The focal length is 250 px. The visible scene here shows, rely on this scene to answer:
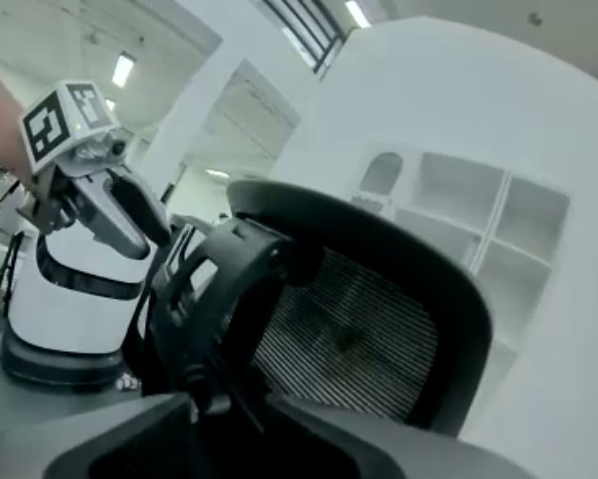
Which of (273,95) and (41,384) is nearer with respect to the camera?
(41,384)

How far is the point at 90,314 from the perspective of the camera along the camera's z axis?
0.809 metres

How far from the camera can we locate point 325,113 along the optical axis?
2132 millimetres

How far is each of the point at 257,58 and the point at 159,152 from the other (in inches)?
44.60

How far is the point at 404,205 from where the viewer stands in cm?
120.9

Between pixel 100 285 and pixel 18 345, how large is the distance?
0.491 metres

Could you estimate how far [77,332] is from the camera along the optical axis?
766 mm

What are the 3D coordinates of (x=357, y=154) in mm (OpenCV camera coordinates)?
(405, -578, 1719)

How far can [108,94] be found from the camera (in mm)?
3822

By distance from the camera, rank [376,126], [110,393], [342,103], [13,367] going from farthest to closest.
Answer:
[342,103]
[376,126]
[110,393]
[13,367]

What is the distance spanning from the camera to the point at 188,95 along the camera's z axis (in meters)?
1.562

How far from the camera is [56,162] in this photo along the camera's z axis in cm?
14.5

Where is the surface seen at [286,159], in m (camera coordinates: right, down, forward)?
(-0.093, -0.717, 2.216)

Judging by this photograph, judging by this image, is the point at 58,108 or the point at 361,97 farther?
the point at 361,97

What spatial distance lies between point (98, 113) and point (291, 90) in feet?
7.631

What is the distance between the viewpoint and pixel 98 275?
81.5cm

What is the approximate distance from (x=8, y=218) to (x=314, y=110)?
247.5 cm

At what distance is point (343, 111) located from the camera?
1.987 meters

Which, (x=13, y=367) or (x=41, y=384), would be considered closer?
(x=13, y=367)

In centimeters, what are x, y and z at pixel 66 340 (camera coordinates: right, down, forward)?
(-103.2, 43.8, 72.4)

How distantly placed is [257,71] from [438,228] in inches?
69.89

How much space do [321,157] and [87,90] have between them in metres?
1.859

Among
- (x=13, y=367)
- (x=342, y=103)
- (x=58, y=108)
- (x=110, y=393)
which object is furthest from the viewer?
(x=342, y=103)
